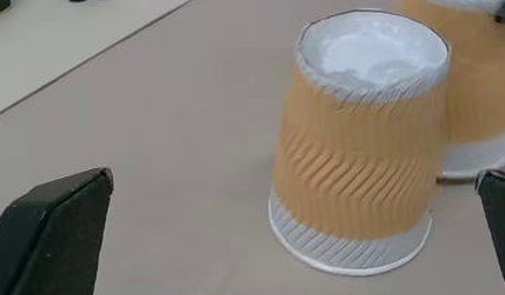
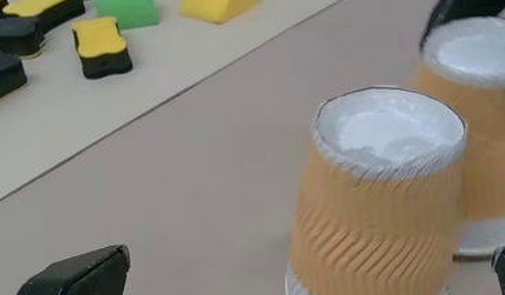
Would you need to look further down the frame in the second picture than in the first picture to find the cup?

yes

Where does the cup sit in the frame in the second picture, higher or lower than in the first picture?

lower

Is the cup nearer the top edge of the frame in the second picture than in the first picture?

no

